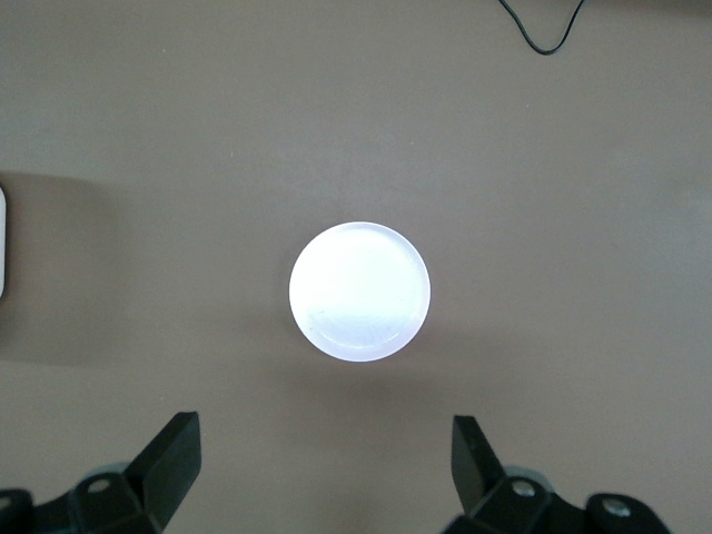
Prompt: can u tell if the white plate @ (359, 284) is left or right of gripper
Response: right

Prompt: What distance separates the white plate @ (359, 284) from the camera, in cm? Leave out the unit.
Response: 57.4

